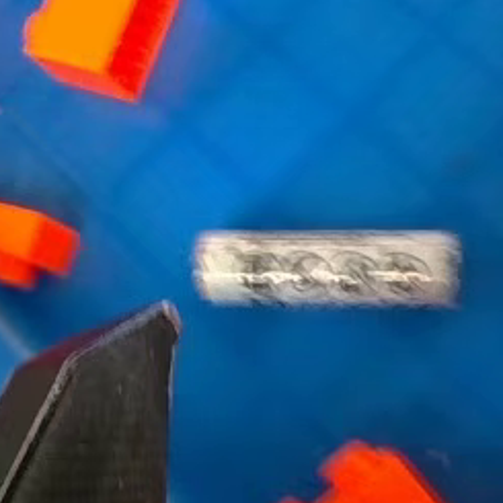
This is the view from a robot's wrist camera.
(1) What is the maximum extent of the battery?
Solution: Approximately 4.8 cm
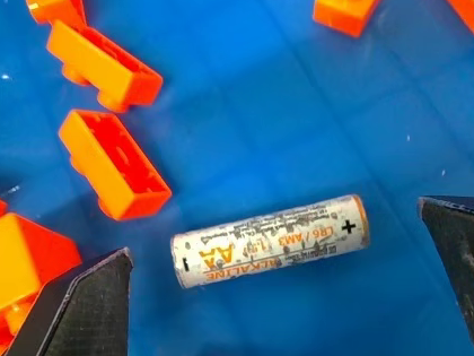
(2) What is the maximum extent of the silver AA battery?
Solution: Approximately 4.7 cm
